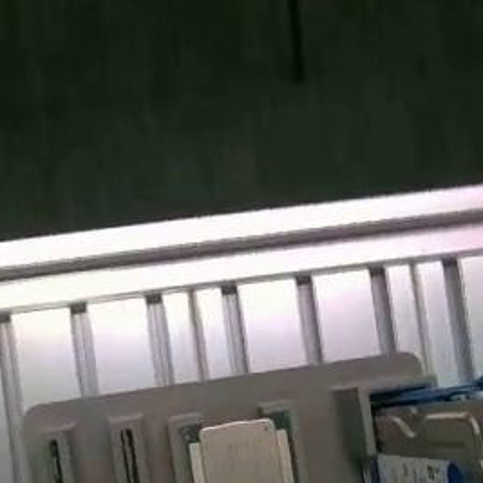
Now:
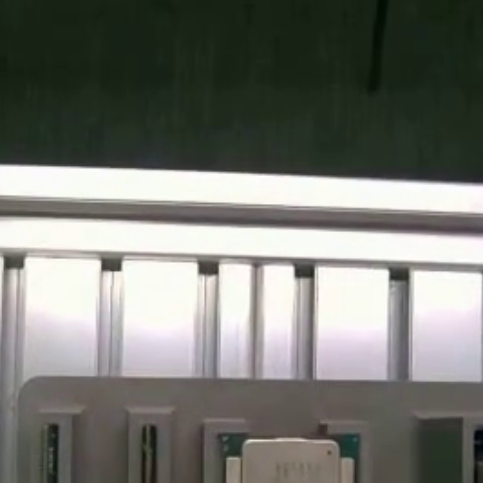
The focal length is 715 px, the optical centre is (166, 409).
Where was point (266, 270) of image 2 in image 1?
[199, 293]
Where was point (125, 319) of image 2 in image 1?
[96, 349]
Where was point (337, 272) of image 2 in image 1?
[254, 286]
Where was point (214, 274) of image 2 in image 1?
[159, 302]
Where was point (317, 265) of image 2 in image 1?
[237, 283]
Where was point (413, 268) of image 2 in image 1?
[313, 274]
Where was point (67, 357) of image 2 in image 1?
[56, 386]
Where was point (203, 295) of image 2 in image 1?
[153, 320]
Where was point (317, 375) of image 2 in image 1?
[251, 369]
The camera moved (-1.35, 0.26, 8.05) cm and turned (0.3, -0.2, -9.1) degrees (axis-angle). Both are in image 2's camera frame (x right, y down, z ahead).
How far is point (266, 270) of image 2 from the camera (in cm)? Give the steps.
In image 1: (199, 293)
Lens distortion: small
With the camera's turn undone = (199, 293) rotated by (-0.3, 0.2, 9.1) degrees = (219, 304)
Parallax in x = 219 - 266 = -47 px
Pixels from centre = 219 - 166 = 53 px
Depth = (focal length * move right - pixels from centre * move ahead) / parallax = (715 * (-1.35) - 53 * 8.05) / (-47) = (-965.25 - 426.65) / (-47) = -1391.9 / (-47) = 29.6 cm
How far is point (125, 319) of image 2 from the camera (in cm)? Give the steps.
In image 1: (96, 349)
Lens distortion: small
With the camera's turn undone = (96, 349) rotated by (-0.3, 0.2, 9.1) degrees = (109, 343)
Parallax in y = 343 - 319 = 24 px
Pixels from centre = 343 - 409 = -66 px
Depth = (focal length * move down - pixels from centre * move ahead) / parallax = (715 * 0.26 - (-66) * 8.05) / 24 = (185.9 - (-531.3)) / 24 = 717.2 / 24 = 29.9 cm
